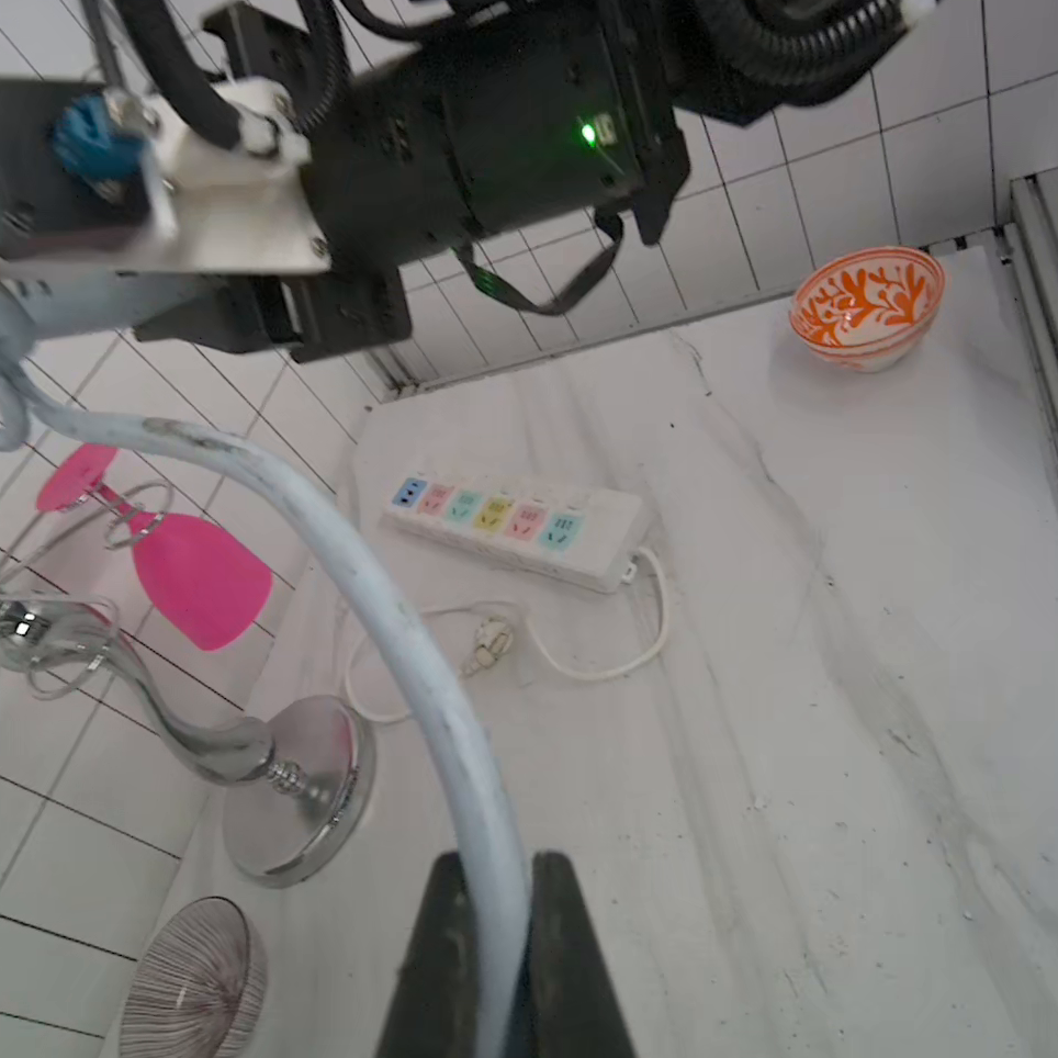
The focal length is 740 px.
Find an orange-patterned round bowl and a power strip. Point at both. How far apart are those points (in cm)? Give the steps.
Orange-patterned round bowl: pixel (864, 308), depth ≈ 62.6 cm
Power strip: pixel (556, 528), depth ≈ 63.1 cm
Gap across the image ≈ 31.1 cm
Depth gap = 63.1 - 62.6 = 0.5 cm
Distance = sqrt(gap across the image^2 + depth gap^2) = sqrt(31.1^2 + 0.5^2) = 31.1 cm
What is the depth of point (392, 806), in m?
0.586
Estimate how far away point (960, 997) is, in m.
0.363
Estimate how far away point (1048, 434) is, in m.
0.510
